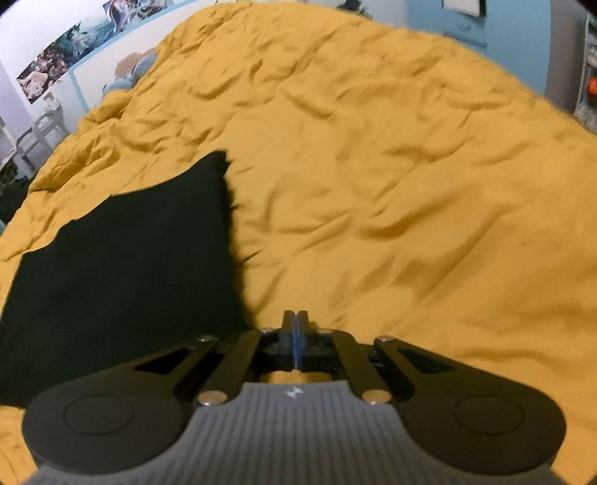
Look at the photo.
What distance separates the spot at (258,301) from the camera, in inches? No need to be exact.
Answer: The spot at (258,301) sits about 8 inches away.
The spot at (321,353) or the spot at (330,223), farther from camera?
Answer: I think the spot at (330,223).
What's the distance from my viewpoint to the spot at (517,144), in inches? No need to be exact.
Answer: 7 inches.
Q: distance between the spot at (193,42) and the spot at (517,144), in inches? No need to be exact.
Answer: I'd say 38 inches.
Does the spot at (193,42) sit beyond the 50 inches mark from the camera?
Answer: no
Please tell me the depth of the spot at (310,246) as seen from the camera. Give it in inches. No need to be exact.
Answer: 9 inches.
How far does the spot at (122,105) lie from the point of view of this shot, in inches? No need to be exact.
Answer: Maybe 30 inches.
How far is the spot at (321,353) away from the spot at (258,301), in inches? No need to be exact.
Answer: About 5 inches apart.
